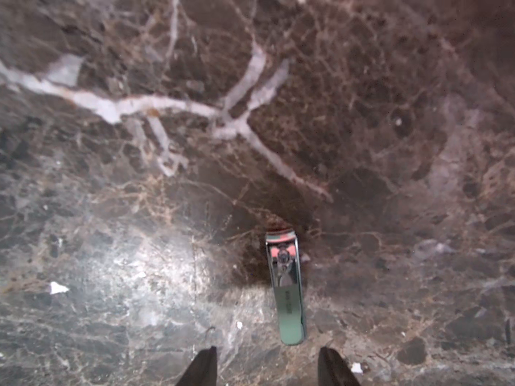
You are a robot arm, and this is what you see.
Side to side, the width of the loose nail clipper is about 0.5 inches.
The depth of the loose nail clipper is 4.3 inches.
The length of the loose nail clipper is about 2.2 inches.
